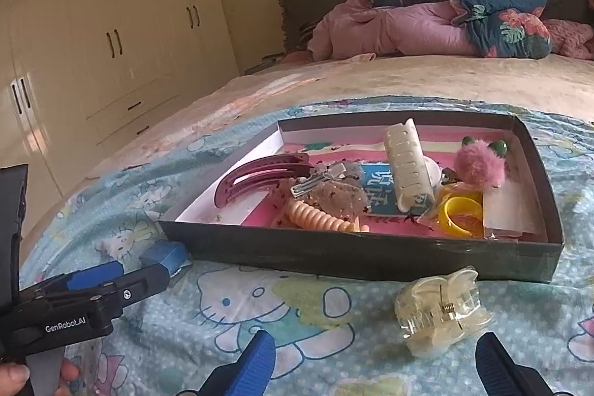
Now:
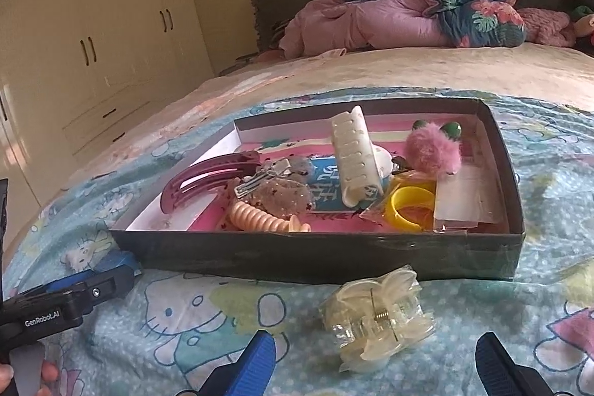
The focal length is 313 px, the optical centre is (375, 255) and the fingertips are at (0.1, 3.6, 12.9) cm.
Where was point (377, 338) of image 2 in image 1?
[443, 327]
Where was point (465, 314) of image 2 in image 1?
[511, 311]
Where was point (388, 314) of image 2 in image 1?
[454, 307]
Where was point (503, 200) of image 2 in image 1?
[541, 213]
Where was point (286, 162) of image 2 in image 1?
[341, 167]
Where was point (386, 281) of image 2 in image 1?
[453, 279]
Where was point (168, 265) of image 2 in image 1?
[222, 257]
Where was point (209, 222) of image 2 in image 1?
[263, 219]
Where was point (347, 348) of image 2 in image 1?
[413, 337]
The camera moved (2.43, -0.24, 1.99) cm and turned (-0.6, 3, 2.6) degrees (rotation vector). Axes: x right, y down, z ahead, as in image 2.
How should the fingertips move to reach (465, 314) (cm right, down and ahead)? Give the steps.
In image 1: (511, 311)
Lens distortion: too large to triangulate
Depth by eye ≈ 13.9 cm
Right of the camera ≈ 4.2 cm
Down from the camera ≈ 2.7 cm
Offset = (right, down, depth) - fingertips = (4.2, 2.7, 13.9) - (0.1, 3.6, 12.9) = (4.1, -0.9, 1.0) cm
Between the fingers? maybe
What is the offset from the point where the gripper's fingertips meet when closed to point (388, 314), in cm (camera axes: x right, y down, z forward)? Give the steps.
In image 1: (454, 307)
Lens distortion: small
With the camera's turn undone = (454, 307) rotated by (0.6, -3, -2.6) degrees = (439, 300)
Disparity in x = 439 - 388 = 51 px
Pixels from centre = 439 - 375 = 64 px
Depth = (focal length · move right - pixels from centre · move ahead) / disparity = (313 · 2.43 - 64 · 1.99) / 51 = (760.59 - 127.36) / 51 = 633.23 / 51 = 12.4 cm
Right of the camera = (x - centre x) · depth / focal length = (388 - 375) · 12.4 / 313 = 0.5 cm
Down from the camera = (y - centre y) · depth / focal length = (314 - 255) · 12.4 / 313 = 2.3 cm
Offset = (right, down, depth) - fingertips = (0.5, 2.3, 12.4) - (0.1, 3.6, 12.9) = (0.4, -1.3, -0.5) cm
Between the fingers? maybe
